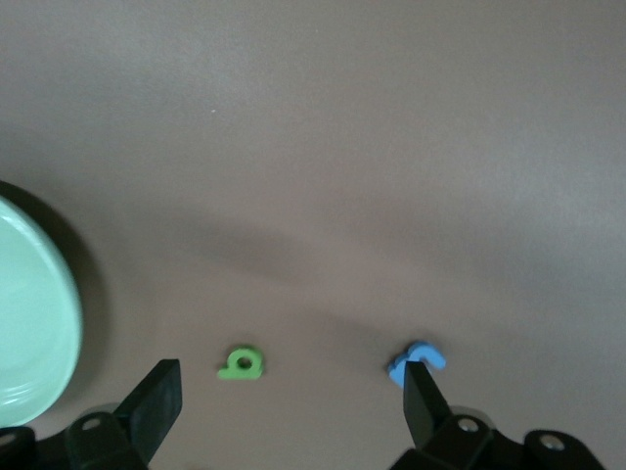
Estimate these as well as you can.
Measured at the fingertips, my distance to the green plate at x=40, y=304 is 22.6 cm.
